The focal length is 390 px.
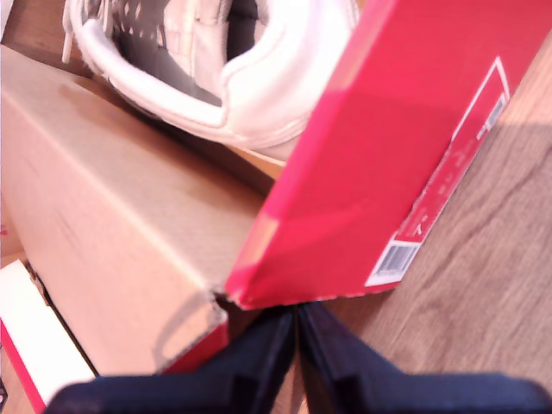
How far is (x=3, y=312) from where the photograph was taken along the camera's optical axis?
0.297m

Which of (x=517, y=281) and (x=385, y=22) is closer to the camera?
(x=385, y=22)

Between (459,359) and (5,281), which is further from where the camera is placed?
(5,281)

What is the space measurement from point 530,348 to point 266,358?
11.9 cm

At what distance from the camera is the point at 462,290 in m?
0.165

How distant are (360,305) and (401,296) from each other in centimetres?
2.1

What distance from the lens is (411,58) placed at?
87mm

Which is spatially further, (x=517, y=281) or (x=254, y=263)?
(x=517, y=281)

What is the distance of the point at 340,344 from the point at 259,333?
0.020 m

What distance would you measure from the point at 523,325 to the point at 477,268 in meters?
0.027

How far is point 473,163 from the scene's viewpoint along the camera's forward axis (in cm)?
16.9

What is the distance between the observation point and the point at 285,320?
0.105 meters

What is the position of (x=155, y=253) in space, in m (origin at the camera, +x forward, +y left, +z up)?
(0.101, 0.034, -0.010)

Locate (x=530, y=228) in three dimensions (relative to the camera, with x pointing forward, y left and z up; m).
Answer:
(0.155, -0.097, -0.005)

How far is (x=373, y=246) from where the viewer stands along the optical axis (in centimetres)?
12.4

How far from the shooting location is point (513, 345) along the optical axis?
0.153m

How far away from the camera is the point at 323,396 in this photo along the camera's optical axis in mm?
84

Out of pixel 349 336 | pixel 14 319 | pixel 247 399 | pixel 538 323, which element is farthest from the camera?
pixel 14 319

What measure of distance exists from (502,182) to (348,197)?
3.92 inches

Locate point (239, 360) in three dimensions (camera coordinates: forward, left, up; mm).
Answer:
(84, 10, -32)

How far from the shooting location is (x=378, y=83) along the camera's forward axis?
7.9 cm

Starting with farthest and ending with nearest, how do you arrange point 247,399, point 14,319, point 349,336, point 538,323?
point 14,319 > point 538,323 > point 349,336 > point 247,399

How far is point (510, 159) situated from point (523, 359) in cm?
7.9
